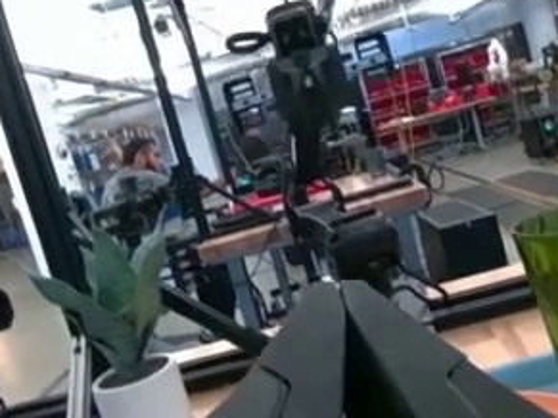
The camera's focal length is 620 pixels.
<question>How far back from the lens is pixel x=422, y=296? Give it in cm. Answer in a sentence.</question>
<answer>It's roughly 80cm from the lens.</answer>
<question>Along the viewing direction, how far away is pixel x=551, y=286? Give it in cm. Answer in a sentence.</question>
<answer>I'd estimate 48cm.</answer>
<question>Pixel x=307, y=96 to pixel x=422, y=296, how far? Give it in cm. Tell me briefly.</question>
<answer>Around 31cm, point to point.</answer>
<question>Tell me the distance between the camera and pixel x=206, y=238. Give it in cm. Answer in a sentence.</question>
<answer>It's 244cm away.</answer>
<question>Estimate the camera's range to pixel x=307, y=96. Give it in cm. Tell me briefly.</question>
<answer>Roughly 67cm.</answer>
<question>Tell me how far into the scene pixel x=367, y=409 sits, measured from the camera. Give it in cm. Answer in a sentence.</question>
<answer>It's roughly 9cm from the lens.</answer>
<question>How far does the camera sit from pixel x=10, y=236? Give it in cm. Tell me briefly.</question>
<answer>Depth: 516cm.</answer>
